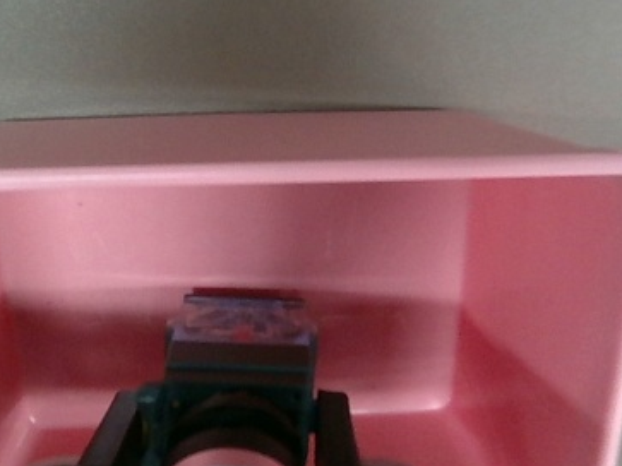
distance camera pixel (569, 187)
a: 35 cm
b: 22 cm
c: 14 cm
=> c
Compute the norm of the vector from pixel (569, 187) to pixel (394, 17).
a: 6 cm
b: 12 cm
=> a
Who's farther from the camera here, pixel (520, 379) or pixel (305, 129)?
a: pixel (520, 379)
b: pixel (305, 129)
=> a
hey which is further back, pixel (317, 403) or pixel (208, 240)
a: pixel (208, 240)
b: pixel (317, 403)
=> a
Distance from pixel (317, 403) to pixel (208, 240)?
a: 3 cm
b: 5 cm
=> b
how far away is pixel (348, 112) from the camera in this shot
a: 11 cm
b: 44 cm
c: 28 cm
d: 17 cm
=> d
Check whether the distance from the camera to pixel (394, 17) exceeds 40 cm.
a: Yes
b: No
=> b
